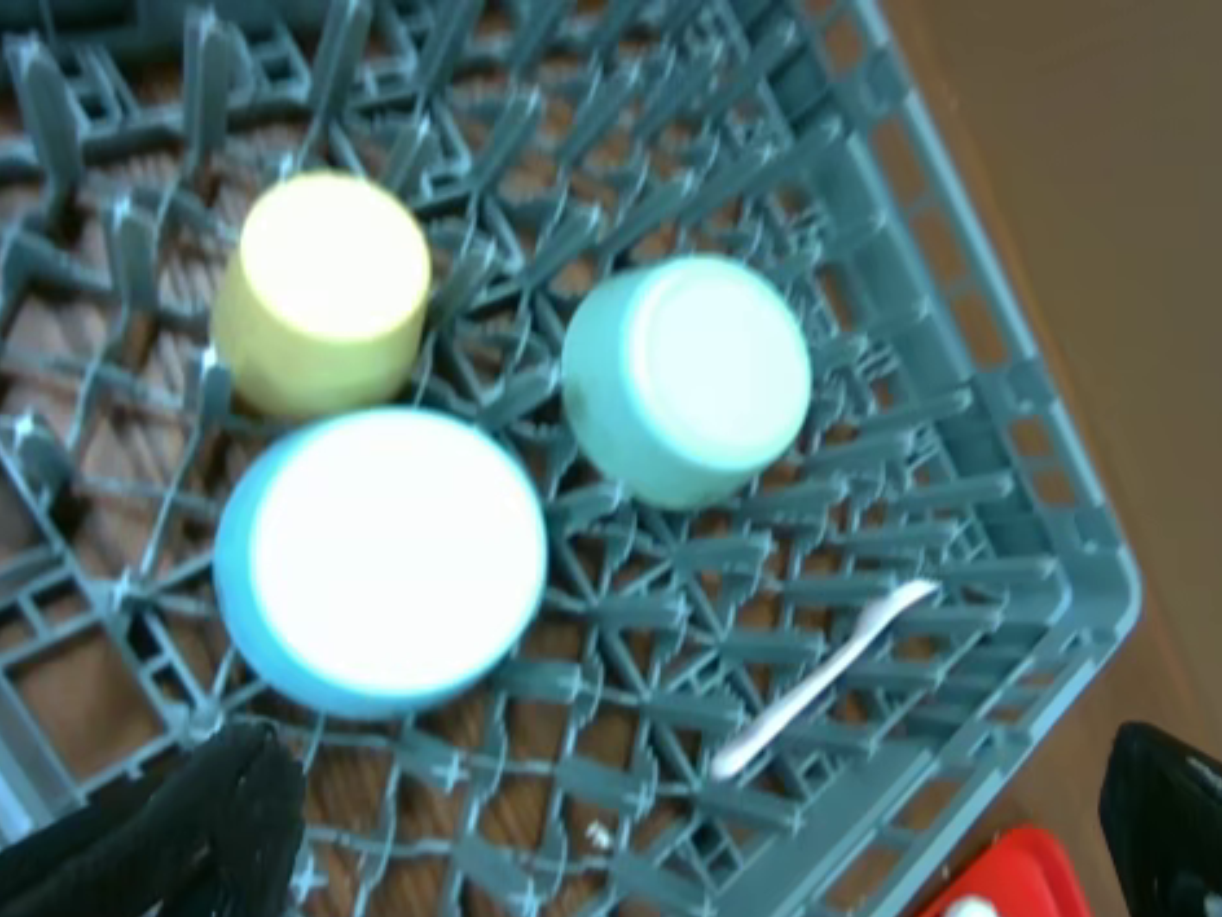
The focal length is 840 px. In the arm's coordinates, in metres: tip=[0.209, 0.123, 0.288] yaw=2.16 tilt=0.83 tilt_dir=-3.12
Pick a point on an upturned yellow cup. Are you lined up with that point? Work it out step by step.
Upturned yellow cup: pixel (330, 294)
Where the gripper would land, going straight down: (369, 686)
Gap right in the picture ~ -0.026 m
Gap up in the picture ~ 0.127 m
Picture right, in the arm's axes = (cos(yaw), sin(yaw)) = (cos(2.16), sin(2.16)) = (-0.556, 0.831)
Picture up, in the arm's axes = (-sin(yaw), cos(yaw)) = (-0.831, -0.556)
Move = gap right * picture right + gap up * picture up = -0.026 * (-0.556, 0.831) + 0.127 * (-0.831, -0.556) = (-0.091, -0.092) m
New position = tip + move = (0.209, 0.123) + (-0.091, -0.092) = (0.118, 0.031) m
Length of the move = sqrt((-0.091)**2 + (-0.092)**2) = 0.129 m
Lined up (within 0.02 m)? 0.129 >= 0.02, so no
